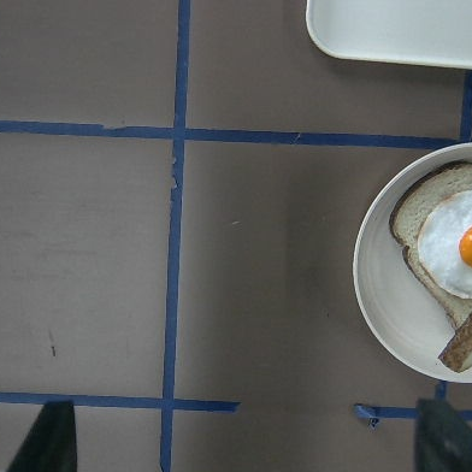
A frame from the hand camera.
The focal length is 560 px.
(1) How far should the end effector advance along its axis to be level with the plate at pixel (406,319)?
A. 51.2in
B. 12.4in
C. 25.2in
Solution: B
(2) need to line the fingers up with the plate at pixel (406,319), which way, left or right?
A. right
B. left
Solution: A
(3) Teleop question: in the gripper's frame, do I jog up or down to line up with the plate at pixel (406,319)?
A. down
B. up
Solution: A
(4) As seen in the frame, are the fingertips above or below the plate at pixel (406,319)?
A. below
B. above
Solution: A
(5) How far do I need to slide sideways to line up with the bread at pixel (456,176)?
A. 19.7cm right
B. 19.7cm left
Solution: A
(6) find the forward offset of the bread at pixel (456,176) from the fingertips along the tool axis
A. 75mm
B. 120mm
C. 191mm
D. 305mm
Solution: D
